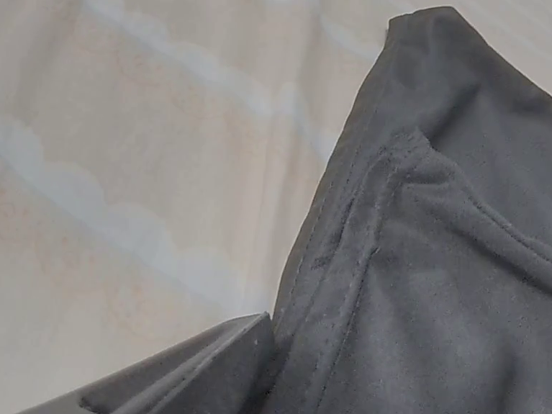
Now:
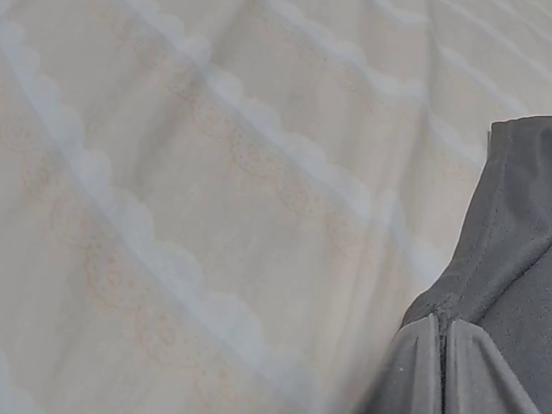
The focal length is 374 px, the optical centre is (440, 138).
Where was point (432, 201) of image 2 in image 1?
[334, 95]
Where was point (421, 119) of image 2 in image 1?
[313, 20]
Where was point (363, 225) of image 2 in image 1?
[264, 120]
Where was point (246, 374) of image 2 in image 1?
[162, 283]
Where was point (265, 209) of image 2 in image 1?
[159, 114]
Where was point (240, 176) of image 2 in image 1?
[129, 86]
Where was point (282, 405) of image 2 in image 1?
[206, 310]
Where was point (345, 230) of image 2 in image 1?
[247, 126]
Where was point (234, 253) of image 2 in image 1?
[132, 162]
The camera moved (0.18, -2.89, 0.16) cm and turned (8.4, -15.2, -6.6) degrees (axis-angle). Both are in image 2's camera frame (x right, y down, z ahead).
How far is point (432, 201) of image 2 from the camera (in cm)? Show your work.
Same point in image 1: (334, 95)
Lens distortion: small
Without the rotation = (334, 95) rotated by (-8.4, 15.2, 6.6) degrees = (439, 145)
Parallax in y = 145 - 201 = -56 px
Pixels from centre = 145 - 138 = 7 px
Depth = (focal length * move down - pixels from centre * move ahead) / parallax = (374 * (-2.89) - 7 * 0.16) / (-56) = (-1080.86 - 1.12) / (-56) = -1081.98 / (-56) = 19.3 cm
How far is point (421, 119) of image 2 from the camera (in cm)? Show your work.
Same point in image 1: (313, 20)
Lens distortion: too large to triangulate
Depth: about 21.4 cm
